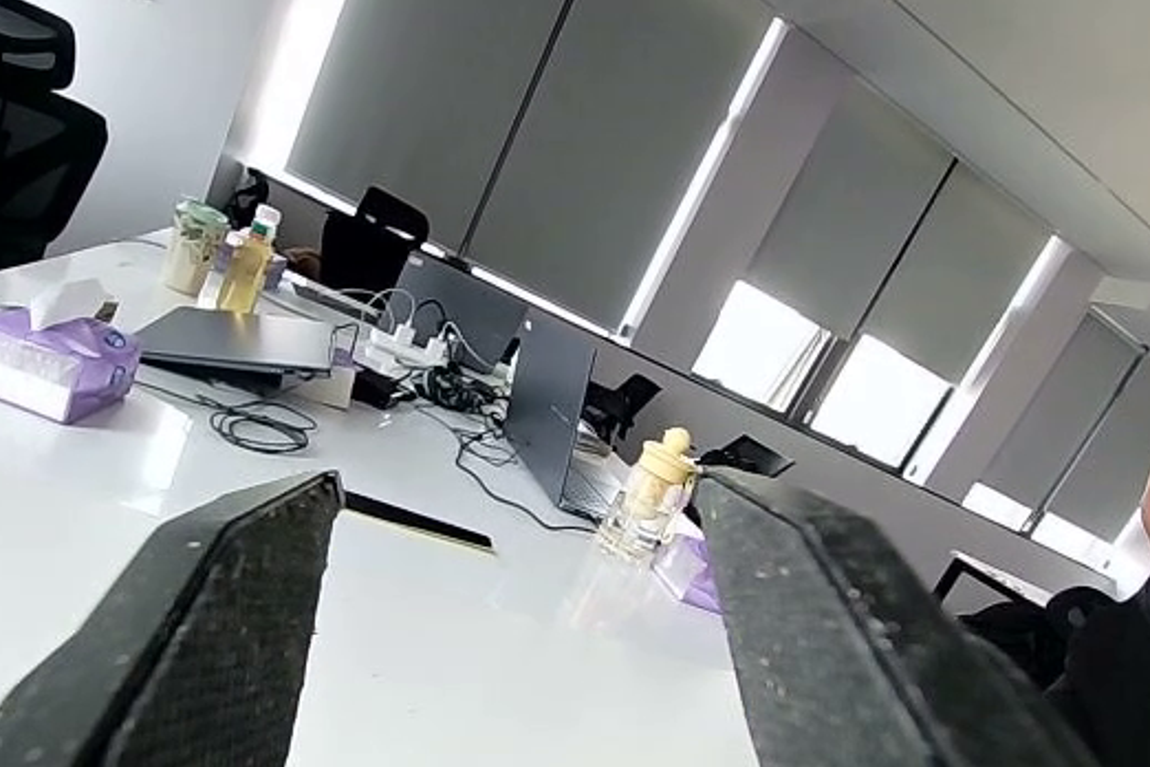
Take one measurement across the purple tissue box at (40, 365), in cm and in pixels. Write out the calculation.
Physical size ≈ 7.5 cm
Edge pixels: (26, 410), (55, 322)
Size in the image = √((55 - 26)² + (410 - 322)²) = 93 px
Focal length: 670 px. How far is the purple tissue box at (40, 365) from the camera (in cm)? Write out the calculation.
Distance = focal length · physical size / size in the image = 670 · 7.5 / 93 = 54.0 cm
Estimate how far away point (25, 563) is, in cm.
38.2
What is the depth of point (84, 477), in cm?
49.3
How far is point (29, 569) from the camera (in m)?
0.380
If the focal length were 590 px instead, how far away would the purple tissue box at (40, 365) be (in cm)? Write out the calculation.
Distance = focal length · physical size / size in the image = 590 · 7.5 / 93 = 47.6 cm
